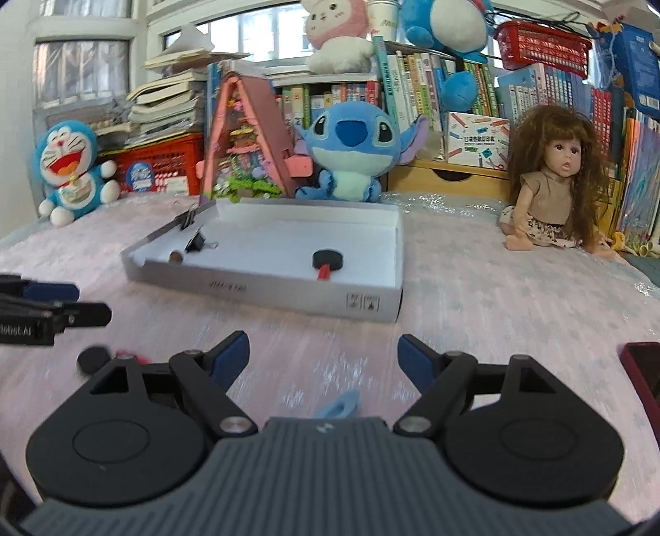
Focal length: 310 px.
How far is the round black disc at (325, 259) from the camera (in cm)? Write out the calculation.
Physical span ≈ 3.2 cm
Endpoints: (312, 258), (342, 261)
Apparent span = √((342 − 312)² + (261 − 258)²) = 30 px
Depth = focal length × physical span / apparent span = 310 × 3.2 / 30 = 33.1 cm
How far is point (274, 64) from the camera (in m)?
0.758
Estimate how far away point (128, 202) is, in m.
0.606
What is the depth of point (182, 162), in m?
0.591
